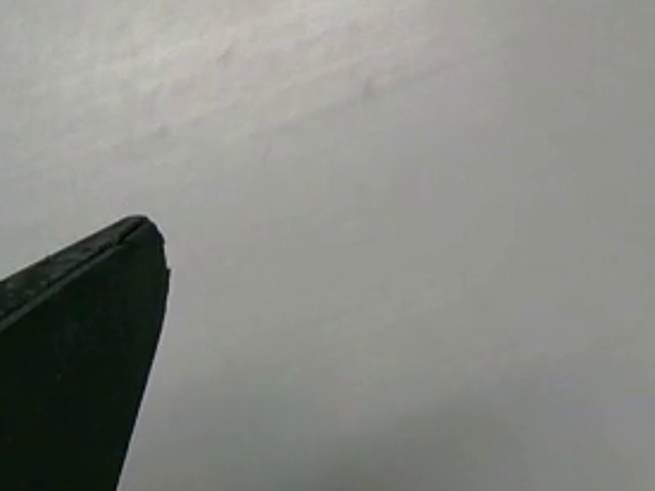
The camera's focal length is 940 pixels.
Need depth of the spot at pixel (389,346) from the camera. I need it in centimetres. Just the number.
31.5

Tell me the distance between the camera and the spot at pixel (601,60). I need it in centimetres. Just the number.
31.9

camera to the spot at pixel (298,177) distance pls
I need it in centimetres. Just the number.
31.1

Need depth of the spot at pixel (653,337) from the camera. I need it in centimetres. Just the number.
32.3

